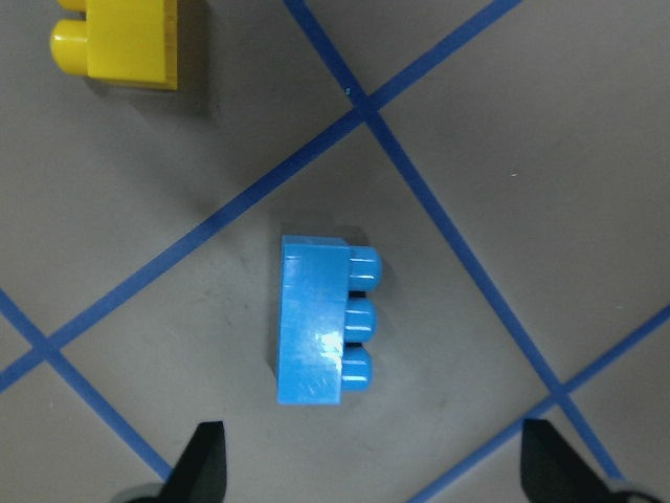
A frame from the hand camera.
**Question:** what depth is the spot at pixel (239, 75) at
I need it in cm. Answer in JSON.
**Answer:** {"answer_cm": 27.2}

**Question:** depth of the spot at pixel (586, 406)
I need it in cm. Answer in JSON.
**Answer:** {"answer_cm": 34.5}

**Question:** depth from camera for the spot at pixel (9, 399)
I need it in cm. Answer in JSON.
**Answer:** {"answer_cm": 28.9}

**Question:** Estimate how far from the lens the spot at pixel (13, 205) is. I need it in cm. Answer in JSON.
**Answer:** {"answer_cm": 26.9}

